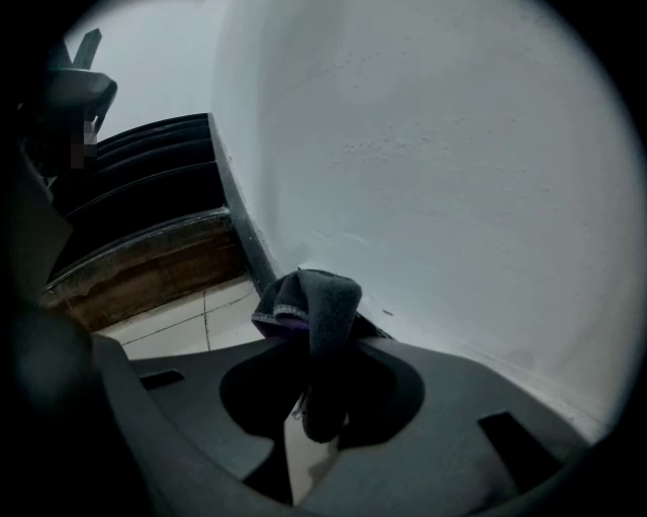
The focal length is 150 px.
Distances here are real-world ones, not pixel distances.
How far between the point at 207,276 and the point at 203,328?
138 mm

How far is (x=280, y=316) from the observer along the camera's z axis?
0.092 meters

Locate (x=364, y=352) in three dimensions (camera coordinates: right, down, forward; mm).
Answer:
(21, 53, 71)

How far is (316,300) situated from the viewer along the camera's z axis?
0.275 feet

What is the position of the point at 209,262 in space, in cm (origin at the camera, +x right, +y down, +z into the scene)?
(-27.5, 2.2, 31.3)

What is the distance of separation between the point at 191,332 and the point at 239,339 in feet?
0.341

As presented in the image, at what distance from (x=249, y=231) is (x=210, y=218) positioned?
0.120 m

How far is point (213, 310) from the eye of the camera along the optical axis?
0.843ft

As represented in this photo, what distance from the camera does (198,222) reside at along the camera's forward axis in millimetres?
282

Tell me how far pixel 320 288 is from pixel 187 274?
37.7 cm

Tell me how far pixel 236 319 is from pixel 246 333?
0.041m

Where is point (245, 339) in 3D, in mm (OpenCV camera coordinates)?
(-130, 141, 211)

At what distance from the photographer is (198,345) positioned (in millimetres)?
188

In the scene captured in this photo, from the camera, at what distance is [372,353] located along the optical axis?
68 mm

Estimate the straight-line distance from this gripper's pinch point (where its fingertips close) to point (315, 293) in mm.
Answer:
37

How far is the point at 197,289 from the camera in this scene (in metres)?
0.298

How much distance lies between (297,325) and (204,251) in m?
0.340

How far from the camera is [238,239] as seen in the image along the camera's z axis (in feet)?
1.037

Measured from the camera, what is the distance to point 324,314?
0.081 m
